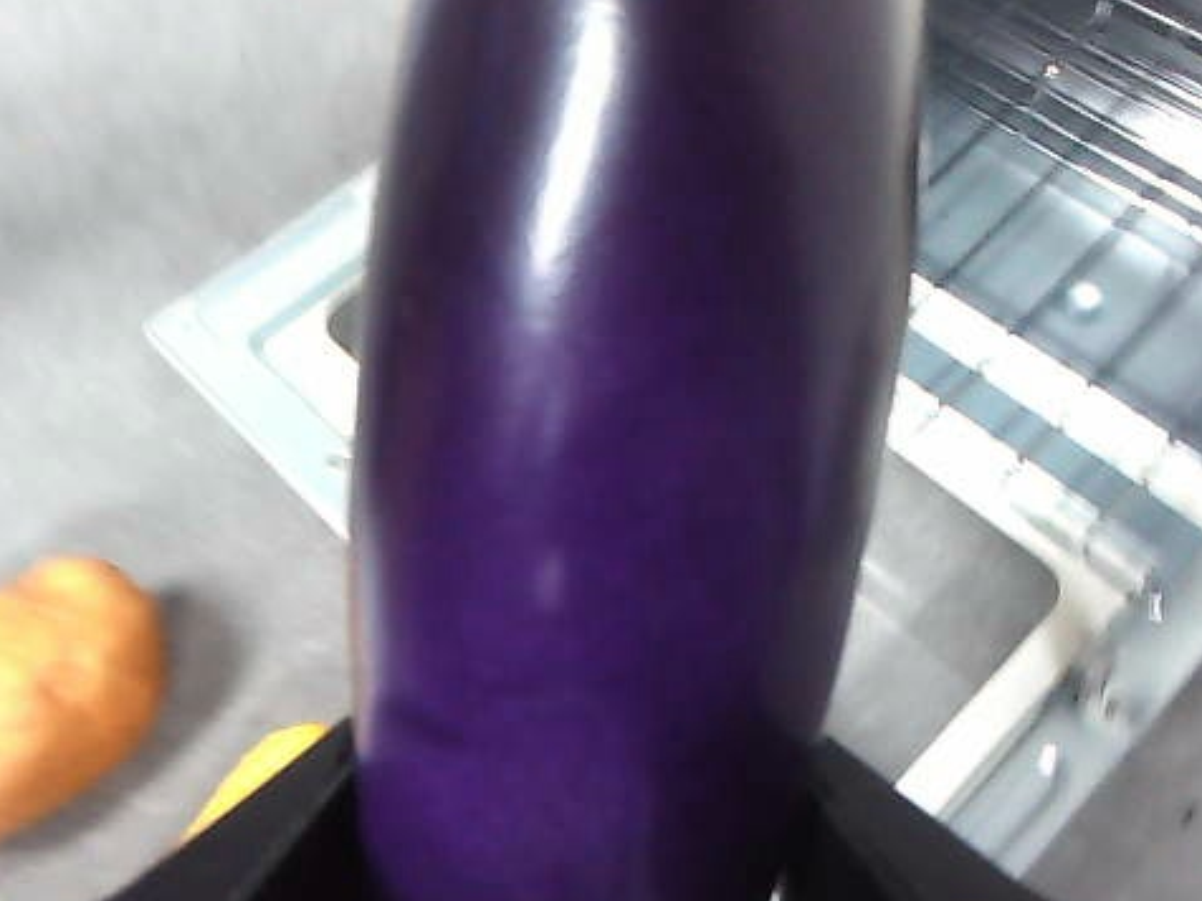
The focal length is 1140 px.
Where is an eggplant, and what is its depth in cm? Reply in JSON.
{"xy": [636, 289], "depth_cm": 7.3}
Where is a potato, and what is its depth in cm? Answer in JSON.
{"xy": [41, 679], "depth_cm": 30.7}
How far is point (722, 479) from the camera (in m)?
0.078
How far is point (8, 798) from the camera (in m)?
0.304
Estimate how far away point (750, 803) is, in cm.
9.1
